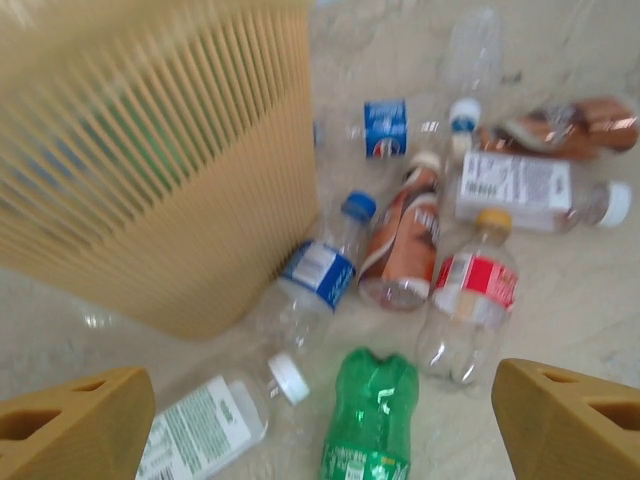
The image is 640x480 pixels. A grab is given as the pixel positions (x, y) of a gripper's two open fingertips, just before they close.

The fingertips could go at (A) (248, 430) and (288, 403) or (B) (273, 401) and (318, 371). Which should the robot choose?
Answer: B

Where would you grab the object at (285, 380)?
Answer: [[264, 418], [318, 346]]

